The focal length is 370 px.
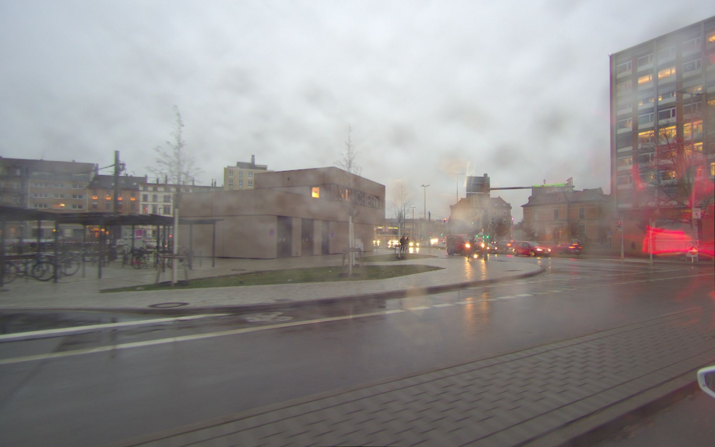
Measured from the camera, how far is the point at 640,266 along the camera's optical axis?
2728 centimetres

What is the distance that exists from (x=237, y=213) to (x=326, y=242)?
350 inches

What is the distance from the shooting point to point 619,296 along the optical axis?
339 inches

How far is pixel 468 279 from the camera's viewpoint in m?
11.9

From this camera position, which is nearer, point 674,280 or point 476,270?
point 476,270

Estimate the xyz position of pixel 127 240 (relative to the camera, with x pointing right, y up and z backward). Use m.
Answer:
(-15.51, -0.94, -24.42)

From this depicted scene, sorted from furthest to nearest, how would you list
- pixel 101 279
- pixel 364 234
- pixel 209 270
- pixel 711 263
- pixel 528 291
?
pixel 364 234 → pixel 711 263 → pixel 209 270 → pixel 101 279 → pixel 528 291

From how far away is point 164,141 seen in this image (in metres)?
12.5

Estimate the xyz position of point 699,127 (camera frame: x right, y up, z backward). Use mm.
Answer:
(11350, 3174, -12255)

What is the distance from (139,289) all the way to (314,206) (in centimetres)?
1974

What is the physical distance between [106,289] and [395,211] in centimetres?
2021

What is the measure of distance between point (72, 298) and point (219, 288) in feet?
10.8

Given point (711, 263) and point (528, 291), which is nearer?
point (528, 291)

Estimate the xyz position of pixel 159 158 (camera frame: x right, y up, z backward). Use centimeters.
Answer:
(-671, 219, -1229)

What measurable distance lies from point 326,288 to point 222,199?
18.6 metres

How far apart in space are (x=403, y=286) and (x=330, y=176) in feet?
77.7

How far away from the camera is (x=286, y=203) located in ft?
86.1

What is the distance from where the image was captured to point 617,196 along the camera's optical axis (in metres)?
73.5

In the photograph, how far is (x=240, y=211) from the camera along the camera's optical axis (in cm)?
2523

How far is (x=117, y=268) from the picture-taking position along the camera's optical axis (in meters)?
16.8

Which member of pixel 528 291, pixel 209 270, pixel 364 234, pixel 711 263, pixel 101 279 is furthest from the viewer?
pixel 364 234

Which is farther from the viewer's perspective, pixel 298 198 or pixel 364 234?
pixel 364 234

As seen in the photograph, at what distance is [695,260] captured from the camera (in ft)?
83.3
